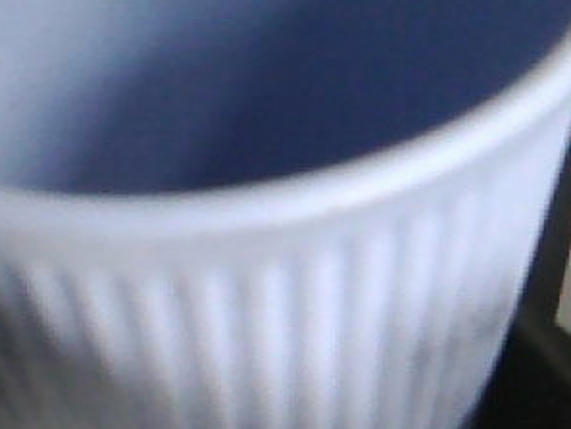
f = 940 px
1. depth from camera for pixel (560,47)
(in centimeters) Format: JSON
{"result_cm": 7.3}
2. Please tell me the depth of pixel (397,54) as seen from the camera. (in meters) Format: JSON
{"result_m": 0.122}
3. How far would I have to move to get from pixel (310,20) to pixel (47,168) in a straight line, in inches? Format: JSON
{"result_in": 1.6}
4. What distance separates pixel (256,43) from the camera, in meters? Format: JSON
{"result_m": 0.132}
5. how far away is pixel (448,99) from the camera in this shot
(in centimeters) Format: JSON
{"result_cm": 11.6}
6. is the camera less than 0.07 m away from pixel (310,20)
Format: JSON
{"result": false}
